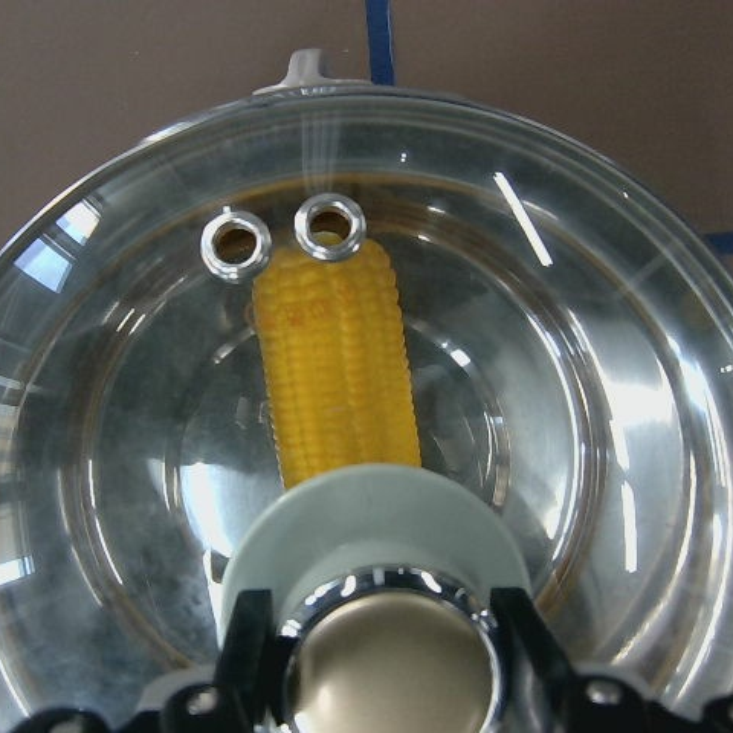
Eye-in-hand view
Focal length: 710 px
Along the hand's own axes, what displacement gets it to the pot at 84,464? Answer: 0.091m left, 0.021m up, 0.071m forward
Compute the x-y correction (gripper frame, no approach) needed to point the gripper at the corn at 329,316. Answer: 0.012m left, 0.069m up
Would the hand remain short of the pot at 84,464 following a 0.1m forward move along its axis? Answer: No
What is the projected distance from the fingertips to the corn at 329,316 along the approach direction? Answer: 0.064m
